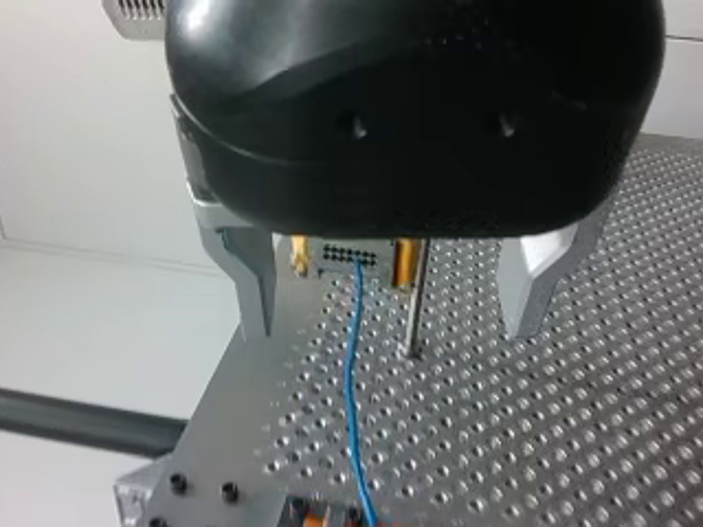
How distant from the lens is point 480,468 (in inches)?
15.98

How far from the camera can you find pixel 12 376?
1401mm

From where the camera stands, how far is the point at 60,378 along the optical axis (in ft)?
4.607

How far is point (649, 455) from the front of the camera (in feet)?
1.391

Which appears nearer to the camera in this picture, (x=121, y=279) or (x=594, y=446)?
(x=594, y=446)

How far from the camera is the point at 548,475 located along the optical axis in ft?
1.328

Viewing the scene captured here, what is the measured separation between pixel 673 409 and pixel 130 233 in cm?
148.5

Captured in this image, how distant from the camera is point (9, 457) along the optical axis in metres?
1.242

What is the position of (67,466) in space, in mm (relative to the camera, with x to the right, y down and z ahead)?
(-533, 381, 1234)

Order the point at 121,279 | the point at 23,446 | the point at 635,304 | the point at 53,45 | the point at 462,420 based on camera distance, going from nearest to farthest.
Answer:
the point at 462,420
the point at 635,304
the point at 23,446
the point at 53,45
the point at 121,279

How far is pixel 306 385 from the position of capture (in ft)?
1.500

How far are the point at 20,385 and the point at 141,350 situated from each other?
0.824 feet

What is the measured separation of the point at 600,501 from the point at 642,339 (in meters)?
0.176

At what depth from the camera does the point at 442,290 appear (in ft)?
1.861

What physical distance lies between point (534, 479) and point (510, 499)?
24 millimetres

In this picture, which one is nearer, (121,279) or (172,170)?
(172,170)

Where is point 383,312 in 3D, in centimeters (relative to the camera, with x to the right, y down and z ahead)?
(2.5, 4.0, 53.3)
